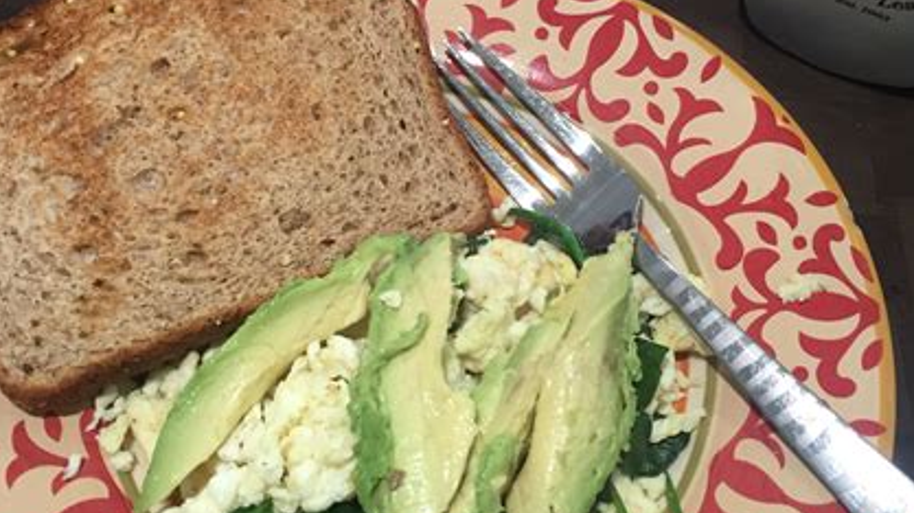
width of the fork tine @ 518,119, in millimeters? Approximately 5 millimeters.
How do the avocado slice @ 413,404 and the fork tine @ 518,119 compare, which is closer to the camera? The avocado slice sits closer.
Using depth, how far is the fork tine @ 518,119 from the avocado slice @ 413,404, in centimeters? Looks like 10.7 centimeters.
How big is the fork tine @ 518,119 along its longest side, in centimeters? Roughly 5.2 centimeters.
